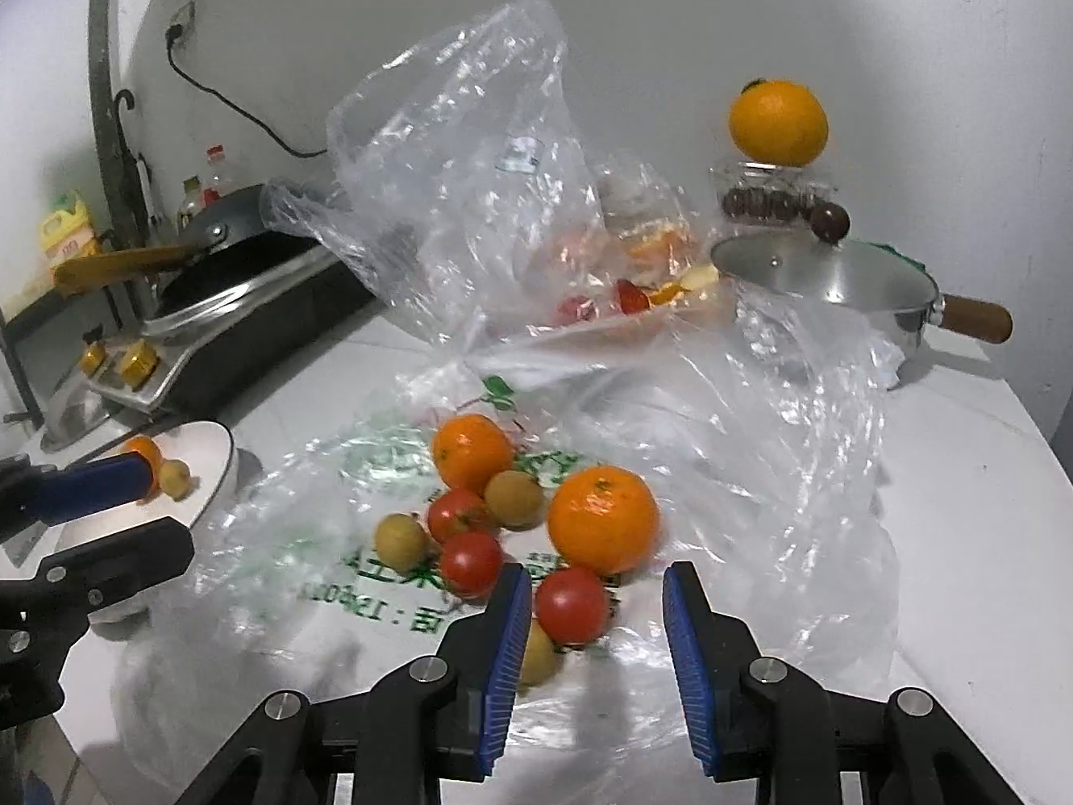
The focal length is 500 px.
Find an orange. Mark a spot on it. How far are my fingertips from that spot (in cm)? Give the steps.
Where the fingertips would meet: at (600, 582), depth ≈ 12.9 cm
Orange: at (605, 516), depth ≈ 18.4 cm
Ahead = object depth - fingertip depth = 18.4 - 12.9 = 5.5 cm
Right of the fingertips ≈ 0.2 cm
Down from the fingertips ≈ -1.0 cm
Straight-line distance = √(ahead² + right² + down²) = √(5.5² + 0.2² + (-1.0)²) = 5.6 cm
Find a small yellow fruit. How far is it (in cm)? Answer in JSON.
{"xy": [399, 538], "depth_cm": 20.0}
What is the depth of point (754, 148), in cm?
38.8
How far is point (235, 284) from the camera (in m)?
0.353
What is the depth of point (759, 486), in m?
0.186
